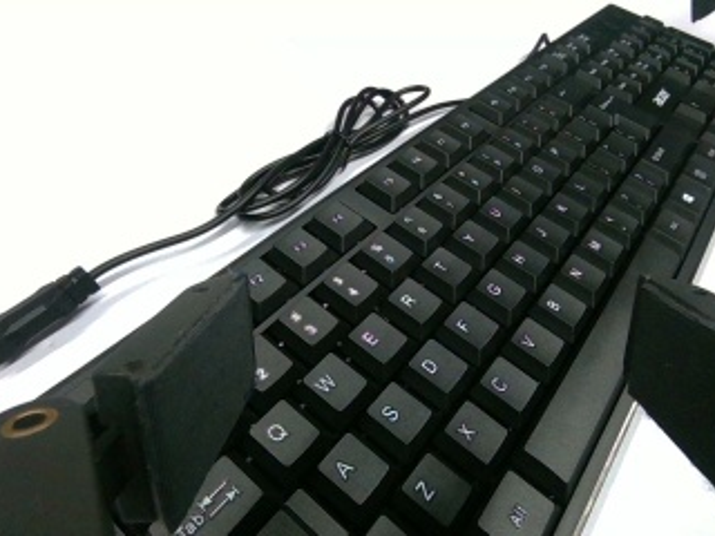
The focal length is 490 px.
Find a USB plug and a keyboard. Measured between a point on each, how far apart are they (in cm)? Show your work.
USB plug: at (21, 327), depth: about 14.5 cm
Keyboard: at (432, 423), depth: about 13.4 cm
Difference across the image: about 12.6 cm
Depth difference = 14.5 - 13.4 = 1.1 cm
Distance = sqrt(difference across the image^2 + depth difference^2) = sqrt(12.6^2 + 1.1^2) = 12.6 cm
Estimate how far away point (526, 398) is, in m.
0.14
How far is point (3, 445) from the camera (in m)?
0.05
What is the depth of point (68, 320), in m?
0.16
